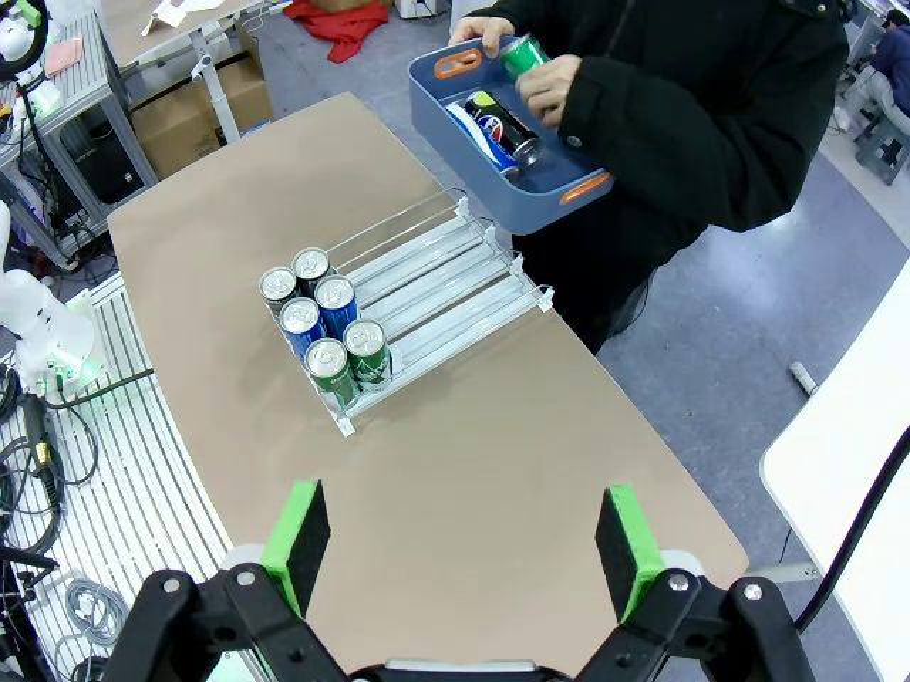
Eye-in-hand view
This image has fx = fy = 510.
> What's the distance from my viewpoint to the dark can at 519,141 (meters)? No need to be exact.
0.60 meters
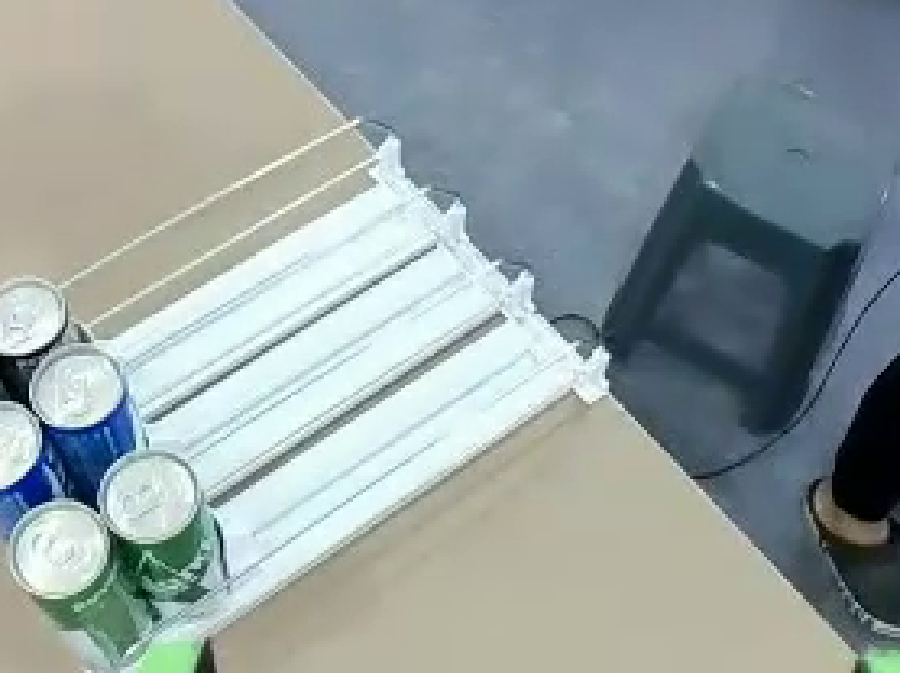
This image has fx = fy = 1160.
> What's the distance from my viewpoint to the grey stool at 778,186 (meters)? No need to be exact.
1.50 meters
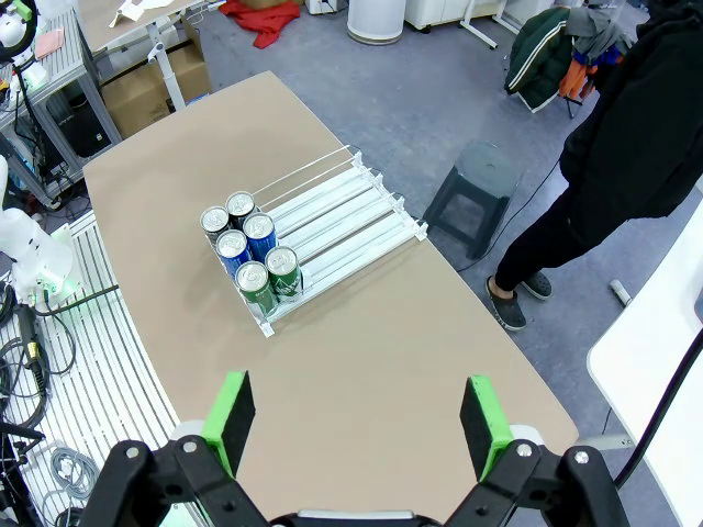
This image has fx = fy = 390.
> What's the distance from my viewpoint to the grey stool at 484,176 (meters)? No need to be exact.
1.46 meters
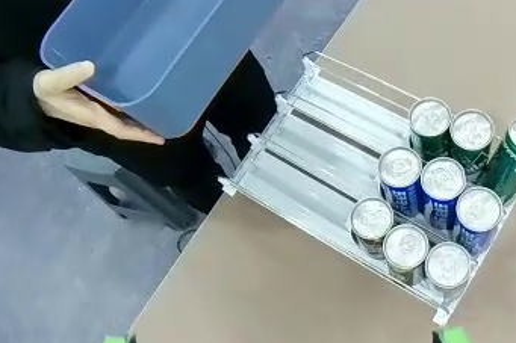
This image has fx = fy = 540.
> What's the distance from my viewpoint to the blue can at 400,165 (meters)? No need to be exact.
0.62 meters
